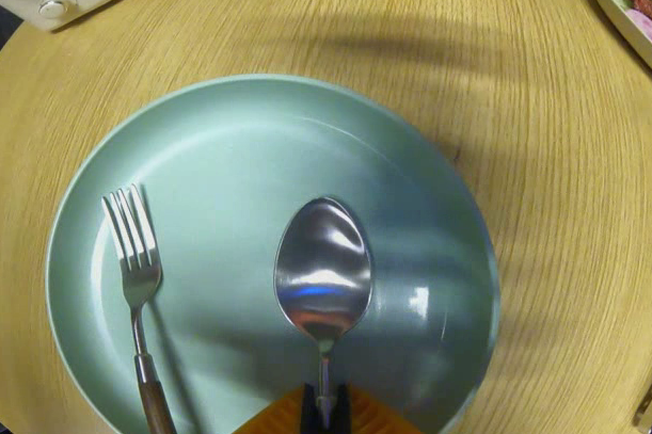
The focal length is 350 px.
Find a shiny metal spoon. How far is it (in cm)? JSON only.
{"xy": [324, 255], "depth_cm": 15.0}
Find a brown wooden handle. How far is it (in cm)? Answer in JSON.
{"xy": [149, 388], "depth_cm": 13.8}
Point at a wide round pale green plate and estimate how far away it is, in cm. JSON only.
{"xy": [254, 143], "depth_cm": 16.3}
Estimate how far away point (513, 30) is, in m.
0.156
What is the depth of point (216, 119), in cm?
15.9
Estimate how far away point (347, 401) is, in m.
0.128
